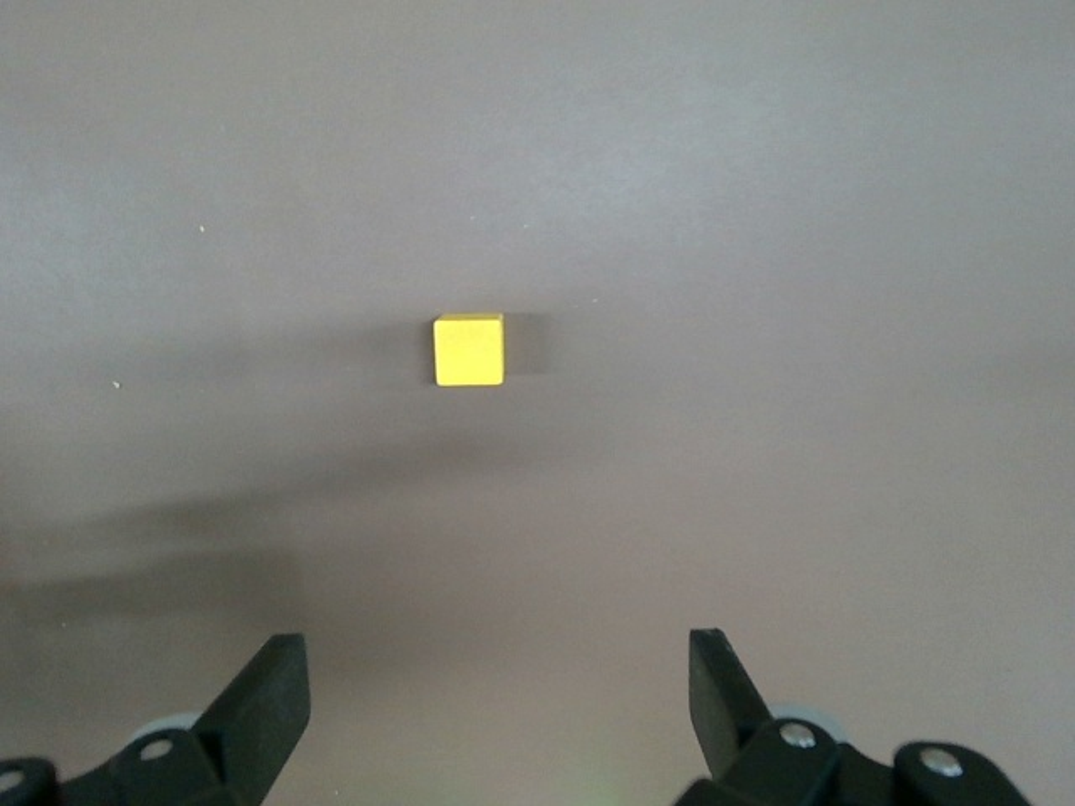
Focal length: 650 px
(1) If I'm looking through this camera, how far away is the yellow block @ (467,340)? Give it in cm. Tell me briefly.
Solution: Around 48.6 centimetres.
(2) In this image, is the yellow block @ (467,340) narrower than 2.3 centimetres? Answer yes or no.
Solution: no
